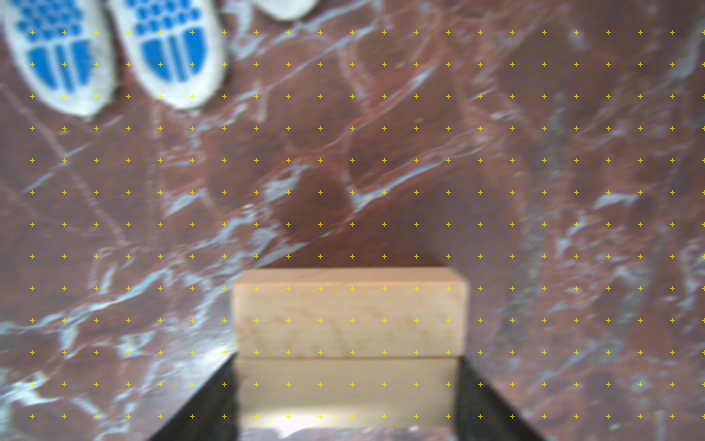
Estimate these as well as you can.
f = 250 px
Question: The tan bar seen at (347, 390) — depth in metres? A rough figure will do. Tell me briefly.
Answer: It's roughly 0.08 meters from the lens.

